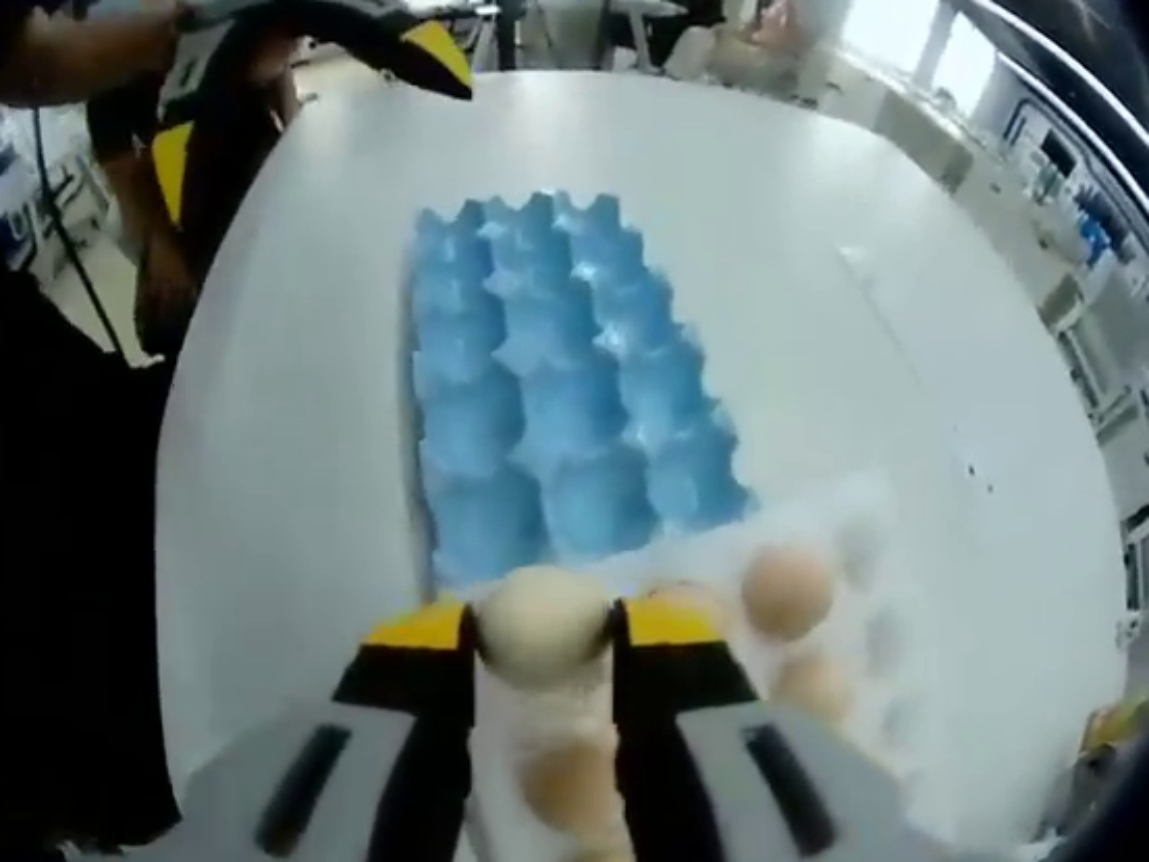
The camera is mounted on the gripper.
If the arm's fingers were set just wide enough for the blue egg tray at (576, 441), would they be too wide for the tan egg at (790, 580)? Yes
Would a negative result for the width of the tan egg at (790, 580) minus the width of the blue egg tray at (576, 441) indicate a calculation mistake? No
